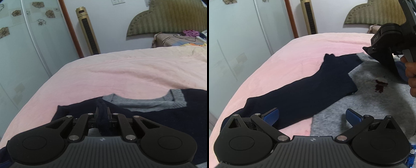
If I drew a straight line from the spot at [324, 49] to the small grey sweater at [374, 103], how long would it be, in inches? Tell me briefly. It's about 10.6 inches.
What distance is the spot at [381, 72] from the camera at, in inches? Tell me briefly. Its depth is about 9.0 inches.
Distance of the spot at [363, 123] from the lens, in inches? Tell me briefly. Maybe 3.0 inches.
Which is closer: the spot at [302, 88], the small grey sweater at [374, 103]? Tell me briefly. The small grey sweater at [374, 103], by the look of it.
